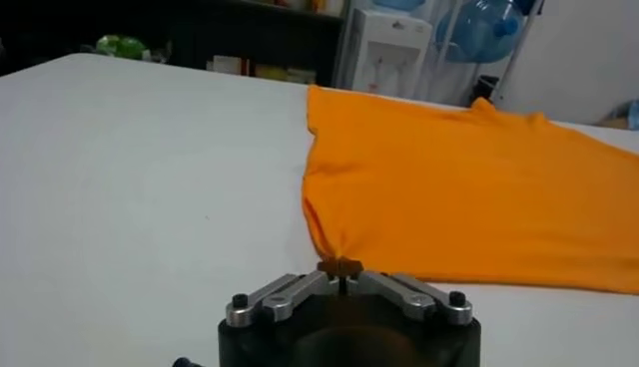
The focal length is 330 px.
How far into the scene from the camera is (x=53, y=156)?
0.997 feet

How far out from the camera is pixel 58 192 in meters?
0.263

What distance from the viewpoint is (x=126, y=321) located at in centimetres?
18.2

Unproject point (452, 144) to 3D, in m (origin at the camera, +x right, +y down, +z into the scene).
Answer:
(0.187, -0.061, 0.470)

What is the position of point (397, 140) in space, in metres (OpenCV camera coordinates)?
(0.104, -0.064, 0.453)

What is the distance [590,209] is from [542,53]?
1.877 metres

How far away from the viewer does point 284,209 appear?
0.950 ft

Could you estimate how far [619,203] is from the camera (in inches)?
15.31

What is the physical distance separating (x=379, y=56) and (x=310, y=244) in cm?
134.3

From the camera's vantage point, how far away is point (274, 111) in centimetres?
47.8

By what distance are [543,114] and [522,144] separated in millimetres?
1872

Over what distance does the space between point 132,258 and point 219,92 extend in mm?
352

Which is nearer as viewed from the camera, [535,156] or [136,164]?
[136,164]

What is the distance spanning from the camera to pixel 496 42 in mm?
1339

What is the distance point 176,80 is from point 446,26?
4.552 feet

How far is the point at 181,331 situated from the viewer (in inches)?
7.19

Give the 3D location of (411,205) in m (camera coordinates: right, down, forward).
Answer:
(0.086, 0.019, 0.317)

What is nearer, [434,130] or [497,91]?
[434,130]

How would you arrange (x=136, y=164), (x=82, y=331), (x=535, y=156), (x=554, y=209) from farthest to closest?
(x=535, y=156)
(x=554, y=209)
(x=136, y=164)
(x=82, y=331)

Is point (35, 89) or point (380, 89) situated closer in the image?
point (35, 89)

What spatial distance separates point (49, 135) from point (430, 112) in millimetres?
535

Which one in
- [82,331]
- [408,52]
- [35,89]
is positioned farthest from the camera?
[408,52]

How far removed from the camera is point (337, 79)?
1704mm
